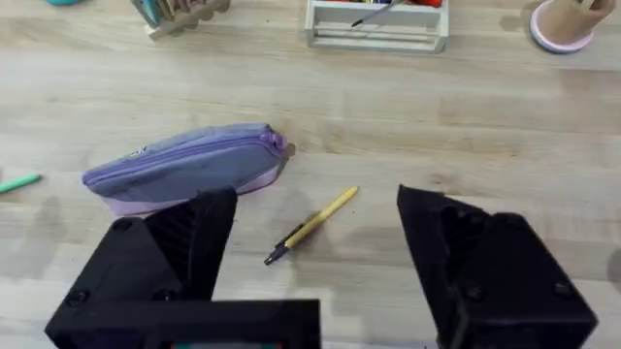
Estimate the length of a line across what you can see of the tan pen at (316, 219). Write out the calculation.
Real size ≈ 14.6 cm
Edge pixels: (265, 262), (357, 186)
Apparent size = √((357 − 265)² + (262 − 186)²) = 119 px
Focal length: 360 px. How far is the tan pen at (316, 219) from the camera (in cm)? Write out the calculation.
Distance = focal length × real size ÷ apparent size = 360 × 14.6 ÷ 119 = 44.2 cm
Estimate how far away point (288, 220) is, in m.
0.45
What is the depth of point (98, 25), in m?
0.52
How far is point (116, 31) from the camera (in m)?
0.52
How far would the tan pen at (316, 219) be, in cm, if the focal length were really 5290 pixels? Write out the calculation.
Distance = focal length × real size ÷ apparent size = 5290 × 14.6 ÷ 119 = 649.0 cm
